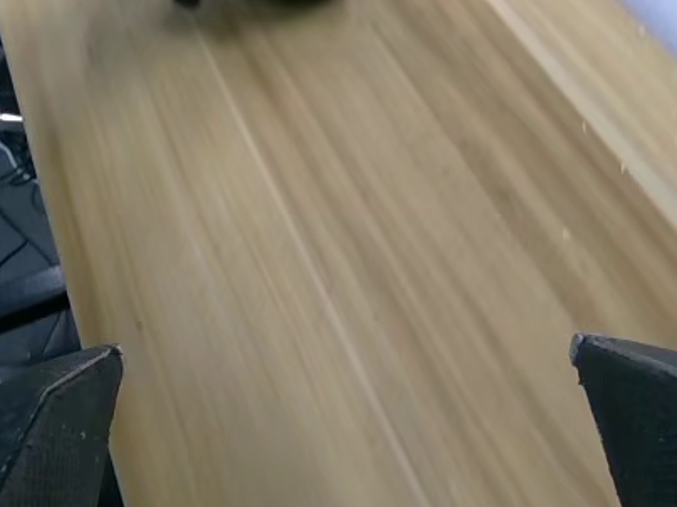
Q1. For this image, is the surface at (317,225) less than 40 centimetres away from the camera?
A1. Yes

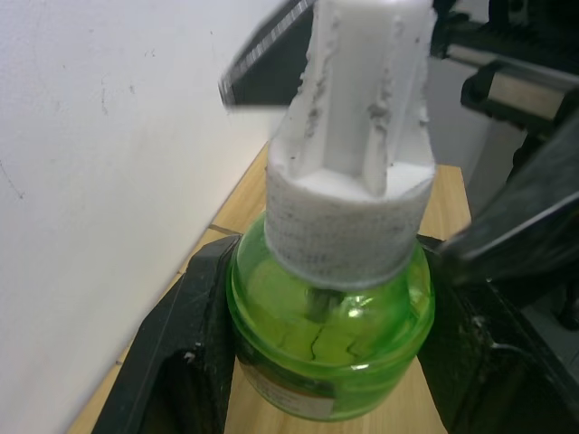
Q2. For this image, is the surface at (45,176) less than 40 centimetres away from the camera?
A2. Yes

